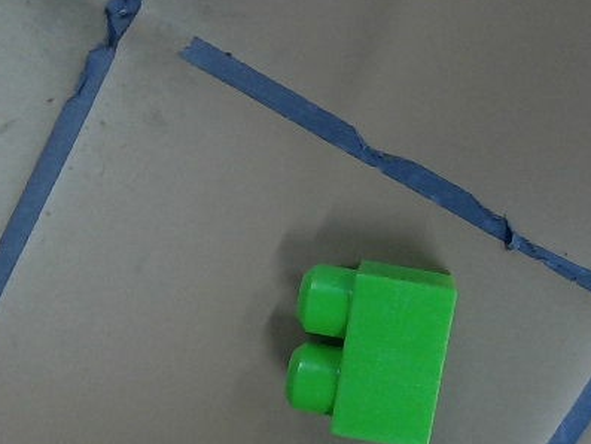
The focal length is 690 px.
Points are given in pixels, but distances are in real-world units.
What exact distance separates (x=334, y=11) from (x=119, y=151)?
0.336 feet

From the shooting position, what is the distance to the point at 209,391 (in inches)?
11.64

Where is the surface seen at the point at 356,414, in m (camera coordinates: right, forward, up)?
(0.022, 0.251, -0.071)

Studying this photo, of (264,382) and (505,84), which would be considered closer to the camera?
(505,84)

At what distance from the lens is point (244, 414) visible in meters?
0.294

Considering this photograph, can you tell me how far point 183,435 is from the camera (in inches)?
11.80

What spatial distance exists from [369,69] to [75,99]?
119 mm

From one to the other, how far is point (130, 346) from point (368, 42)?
0.159 meters

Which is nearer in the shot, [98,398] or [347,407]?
[347,407]

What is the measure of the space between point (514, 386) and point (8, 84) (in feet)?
0.786

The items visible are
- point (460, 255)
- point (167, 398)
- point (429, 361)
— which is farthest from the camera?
point (167, 398)

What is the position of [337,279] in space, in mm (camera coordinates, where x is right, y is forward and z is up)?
(15, 256, -21)

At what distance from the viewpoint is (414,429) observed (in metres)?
0.249

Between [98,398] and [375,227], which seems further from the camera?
[98,398]

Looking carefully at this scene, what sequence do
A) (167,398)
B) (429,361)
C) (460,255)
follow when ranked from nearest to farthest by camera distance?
(429,361)
(460,255)
(167,398)

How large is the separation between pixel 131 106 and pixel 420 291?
13.7 cm

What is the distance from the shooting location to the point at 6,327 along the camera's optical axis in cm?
30.7

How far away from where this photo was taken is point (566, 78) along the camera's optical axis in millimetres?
260

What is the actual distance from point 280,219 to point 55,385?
0.122 m

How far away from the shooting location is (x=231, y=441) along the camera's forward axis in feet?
0.973

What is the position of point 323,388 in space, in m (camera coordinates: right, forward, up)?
(0.010, 0.255, -0.062)

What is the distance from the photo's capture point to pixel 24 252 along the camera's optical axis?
302 mm

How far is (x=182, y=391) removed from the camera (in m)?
0.298
